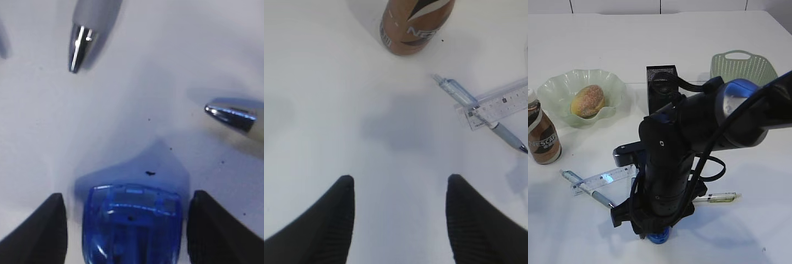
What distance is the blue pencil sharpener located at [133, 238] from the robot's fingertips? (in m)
0.015
